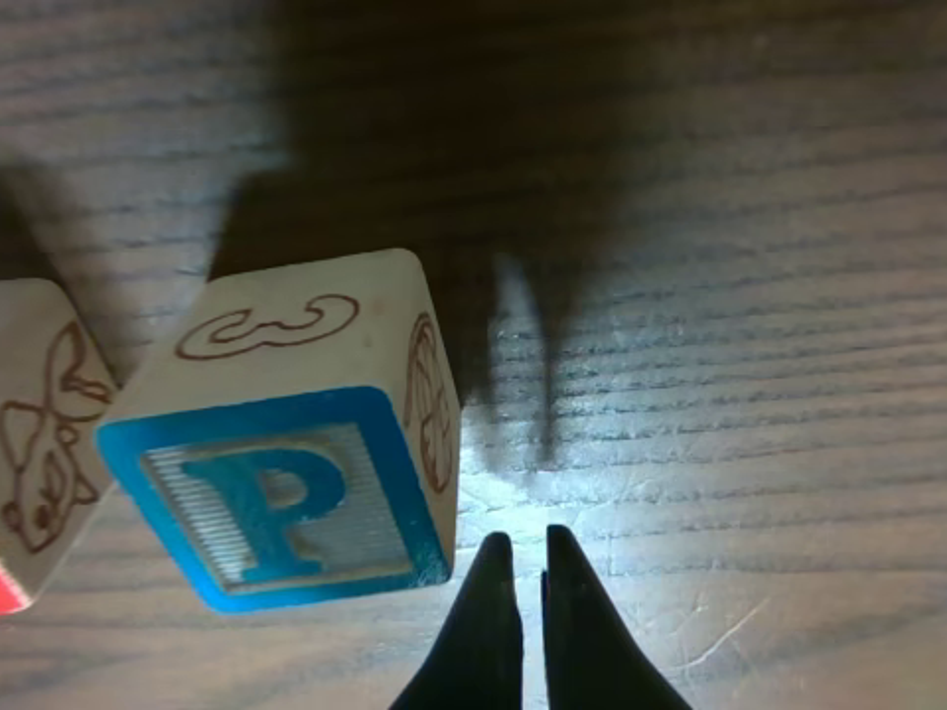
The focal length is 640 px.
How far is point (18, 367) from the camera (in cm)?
7.6
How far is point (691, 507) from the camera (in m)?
0.111
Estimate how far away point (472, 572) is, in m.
0.081
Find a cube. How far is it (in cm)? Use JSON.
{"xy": [279, 426], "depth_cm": 6.3}
